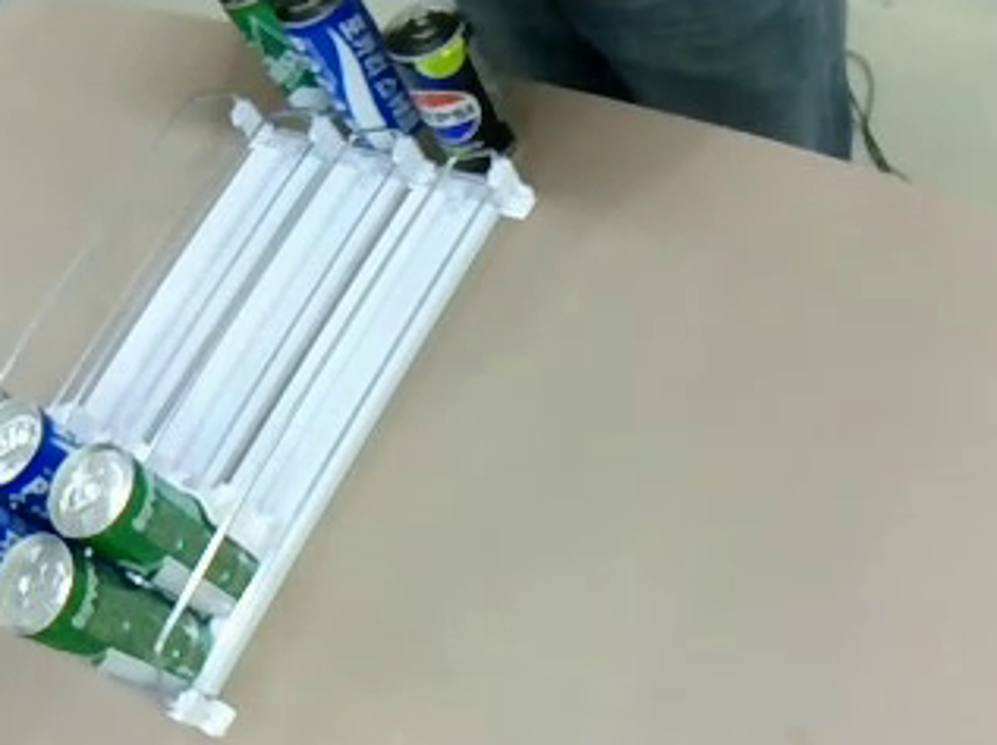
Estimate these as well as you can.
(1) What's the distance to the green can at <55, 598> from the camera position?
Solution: 52.7 cm.
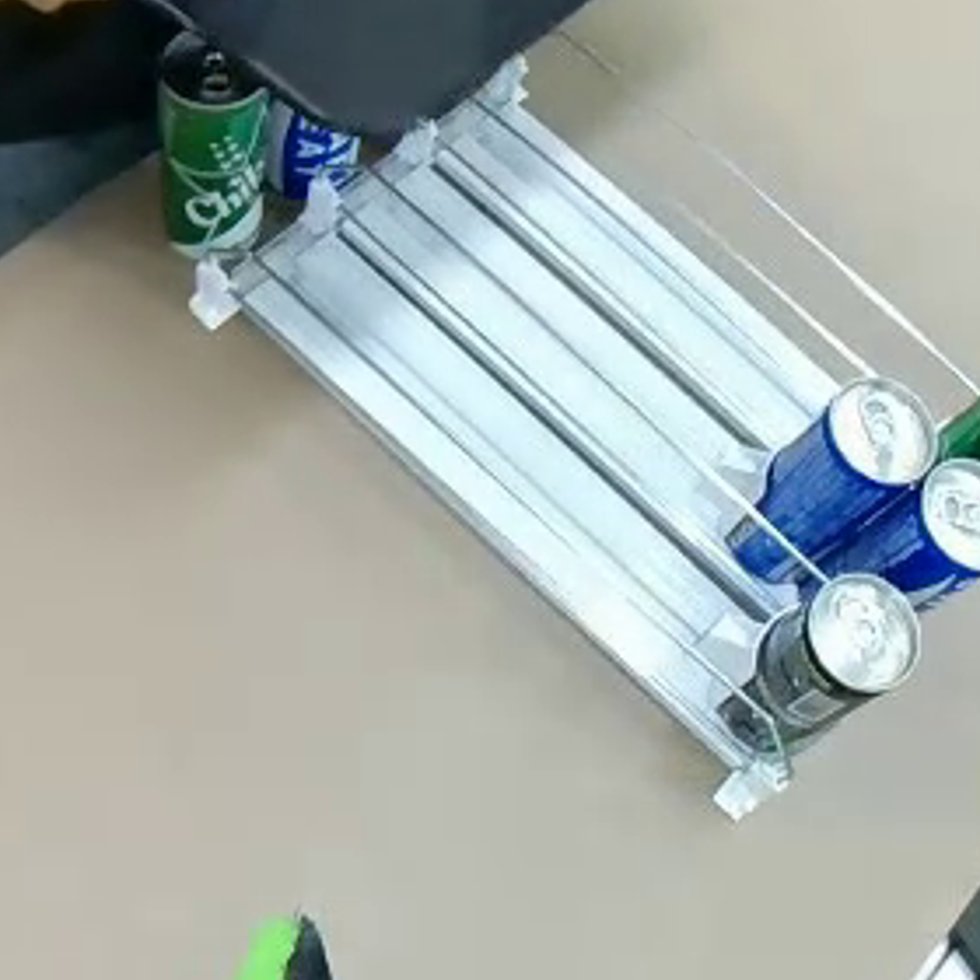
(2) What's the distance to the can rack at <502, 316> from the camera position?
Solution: 66.2 cm.
